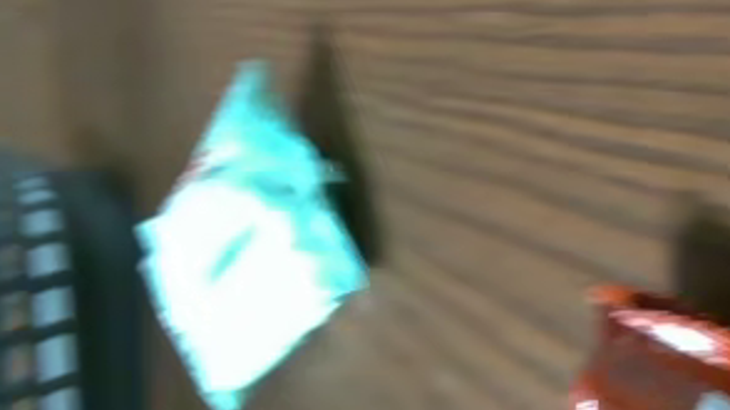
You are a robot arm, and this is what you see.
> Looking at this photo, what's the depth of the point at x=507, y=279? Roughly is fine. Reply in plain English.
From the look of it, the point at x=507, y=279 is 19cm from the camera.
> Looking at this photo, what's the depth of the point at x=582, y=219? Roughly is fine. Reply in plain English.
From the look of it, the point at x=582, y=219 is 17cm from the camera.
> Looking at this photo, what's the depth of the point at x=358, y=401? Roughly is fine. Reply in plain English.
From the look of it, the point at x=358, y=401 is 27cm from the camera.
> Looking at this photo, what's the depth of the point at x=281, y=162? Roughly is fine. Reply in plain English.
From the look of it, the point at x=281, y=162 is 26cm from the camera.
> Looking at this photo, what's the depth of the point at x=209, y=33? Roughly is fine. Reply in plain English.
From the look of it, the point at x=209, y=33 is 38cm from the camera.
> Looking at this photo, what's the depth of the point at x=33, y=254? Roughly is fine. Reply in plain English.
From the look of it, the point at x=33, y=254 is 50cm from the camera.
